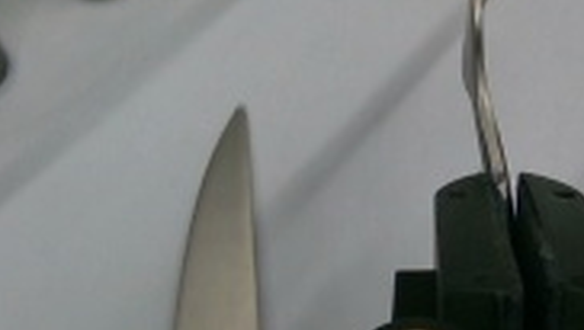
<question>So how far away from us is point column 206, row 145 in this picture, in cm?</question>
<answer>about 19.9 cm</answer>
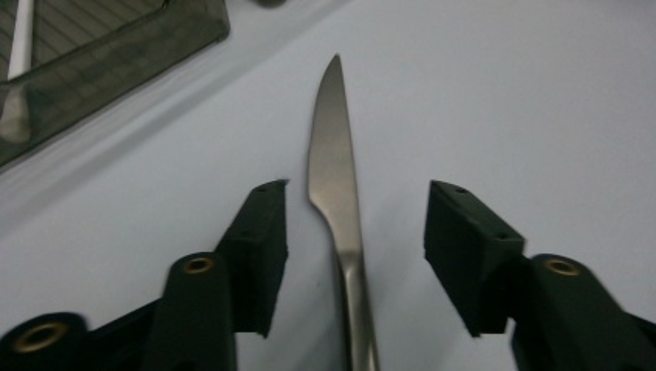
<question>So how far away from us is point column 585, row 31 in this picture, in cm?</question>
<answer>about 21.8 cm</answer>
